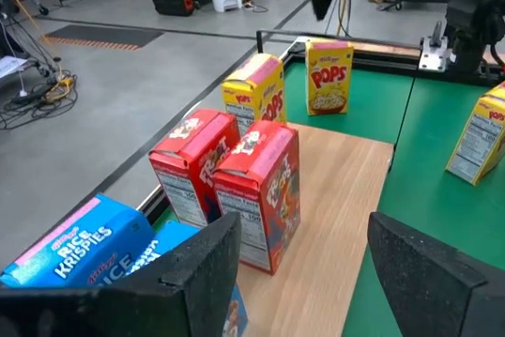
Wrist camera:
Q1. Relative to the blue cereal box at (84, 254), is the camera's pointing error a leftward one?
A1. no

Q2. If the robot kept only the right half of the image, would the yellow carton at (501, 113) still be visible?
A2. yes

